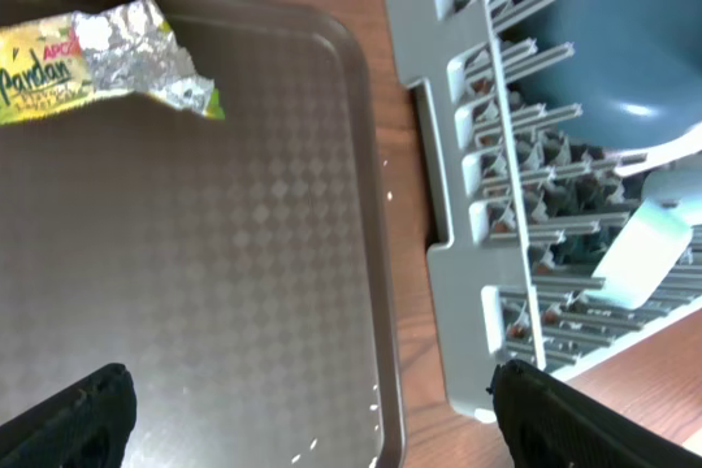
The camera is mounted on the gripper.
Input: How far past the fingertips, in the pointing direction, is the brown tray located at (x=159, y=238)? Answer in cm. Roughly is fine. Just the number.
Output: 19
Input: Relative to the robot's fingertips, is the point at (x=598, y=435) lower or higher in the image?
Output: lower
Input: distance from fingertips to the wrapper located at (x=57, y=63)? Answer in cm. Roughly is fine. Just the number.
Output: 27
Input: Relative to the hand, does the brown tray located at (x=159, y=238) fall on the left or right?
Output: left
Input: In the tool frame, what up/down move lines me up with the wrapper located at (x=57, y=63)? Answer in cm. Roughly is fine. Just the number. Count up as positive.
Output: 5
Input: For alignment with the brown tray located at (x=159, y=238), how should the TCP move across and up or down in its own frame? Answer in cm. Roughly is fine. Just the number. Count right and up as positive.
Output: -10, -6
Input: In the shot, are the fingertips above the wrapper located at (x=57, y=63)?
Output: no
